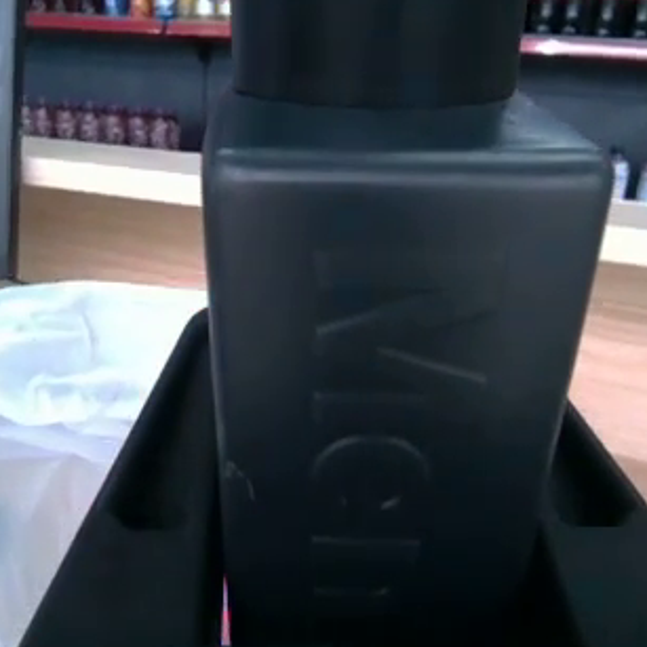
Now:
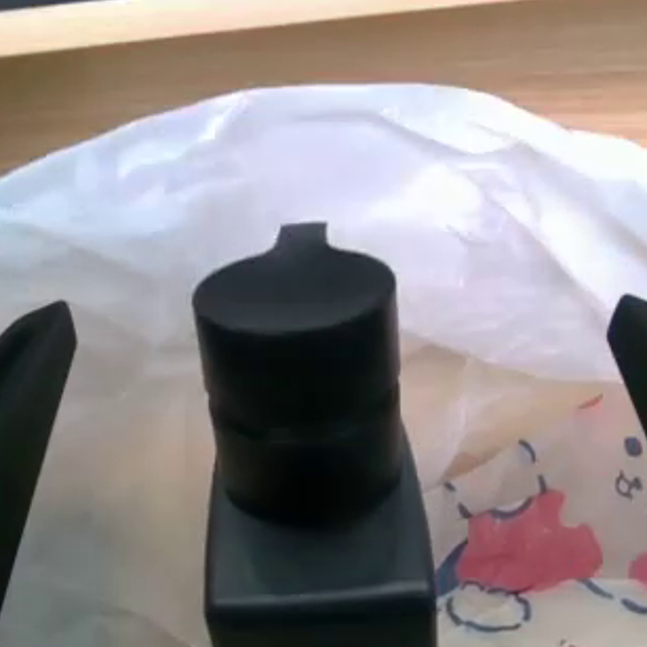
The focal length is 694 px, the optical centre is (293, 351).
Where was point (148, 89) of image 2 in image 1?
[195, 223]
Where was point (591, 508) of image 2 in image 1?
hidden
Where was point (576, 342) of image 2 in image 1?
hidden
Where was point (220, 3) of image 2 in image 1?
hidden
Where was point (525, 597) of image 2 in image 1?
out of view
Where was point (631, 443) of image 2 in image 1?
hidden
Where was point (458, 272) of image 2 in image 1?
hidden
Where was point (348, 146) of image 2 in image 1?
[164, 332]
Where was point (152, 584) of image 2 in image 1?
out of view
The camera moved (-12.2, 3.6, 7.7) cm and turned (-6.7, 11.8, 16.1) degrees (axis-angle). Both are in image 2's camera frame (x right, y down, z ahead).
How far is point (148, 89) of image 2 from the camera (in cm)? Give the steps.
Same point in image 1: (195, 223)
Lens distortion: small
Without the rotation = (195, 223) rotated by (6.7, -11.8, -16.1) degrees = (-8, 184)
Disparity in x = -8 - 148 = -156 px
Pixels from centre = -8 - 293 = -301 px
Depth = (focal length * move right - pixels from centre * move ahead) / disparity = (694 * (-12.2) - (-301) * 7.7) / (-156) = (-8466.8 - (-2317.7)) / (-156) = -6149.1 / (-156) = 39.4 cm
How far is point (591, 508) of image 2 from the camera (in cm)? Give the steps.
Same point in image 1: hidden, so can't triangulate
Depth by eye: about 22.8 cm
